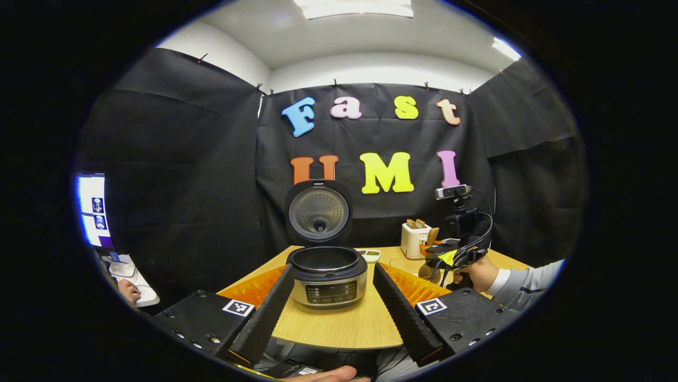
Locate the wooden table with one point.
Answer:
(339, 323)

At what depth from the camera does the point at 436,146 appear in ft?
3.396

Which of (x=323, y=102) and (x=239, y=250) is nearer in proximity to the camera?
(x=239, y=250)

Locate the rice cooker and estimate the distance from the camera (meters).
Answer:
(327,276), 0.360 meters

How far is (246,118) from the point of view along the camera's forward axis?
37.71 inches

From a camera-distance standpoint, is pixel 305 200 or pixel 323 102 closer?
pixel 305 200

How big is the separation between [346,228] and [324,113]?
0.968 m

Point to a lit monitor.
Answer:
(92, 209)

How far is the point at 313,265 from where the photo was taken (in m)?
0.465

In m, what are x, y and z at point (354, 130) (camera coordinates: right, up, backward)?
(0.107, 0.503, -1.095)

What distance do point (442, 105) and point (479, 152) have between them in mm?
525

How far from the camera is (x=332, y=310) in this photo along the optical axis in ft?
1.211

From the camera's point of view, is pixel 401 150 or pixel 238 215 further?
pixel 401 150

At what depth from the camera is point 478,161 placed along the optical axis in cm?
94.8

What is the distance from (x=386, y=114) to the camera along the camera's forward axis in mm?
1072

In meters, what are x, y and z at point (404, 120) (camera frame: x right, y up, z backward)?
(0.479, 0.607, -1.058)

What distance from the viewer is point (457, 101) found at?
0.978 meters

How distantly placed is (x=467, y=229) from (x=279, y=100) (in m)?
1.474

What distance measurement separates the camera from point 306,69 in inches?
57.60

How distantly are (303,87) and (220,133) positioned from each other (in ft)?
2.808
